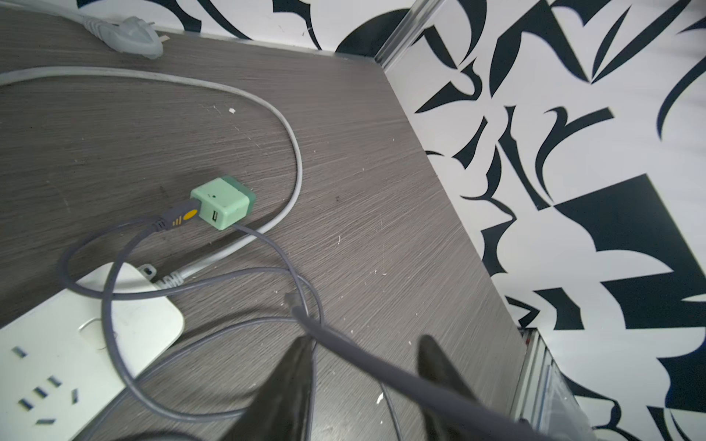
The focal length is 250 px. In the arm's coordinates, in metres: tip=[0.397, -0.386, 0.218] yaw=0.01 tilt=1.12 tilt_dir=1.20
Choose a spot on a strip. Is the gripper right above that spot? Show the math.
Strip: at (96, 336)
Spot straight below the gripper: (235, 359)
Error right in the image ≈ -0.098 m
Error up in the image ≈ 0.012 m
Image right, in the arm's axes = (cos(yaw), sin(yaw)) = (cos(0.01), sin(0.01)) = (1.000, 0.010)
Image up, in the arm's axes = (-sin(yaw), cos(yaw)) = (-0.010, 1.000)
Move = error right × image right + error up × image up = -0.098 × (1.000, 0.010) + 0.012 × (-0.010, 1.000) = (-0.098, 0.011) m
Goal = tip + move = (0.397, -0.386) + (-0.098, 0.011) = (0.299, -0.375) m
Length of the move = √((-0.098)² + 0.011²) = 0.099 m
Lined up (within 0.02 m)? 0.099 ≥ 0.02, so no
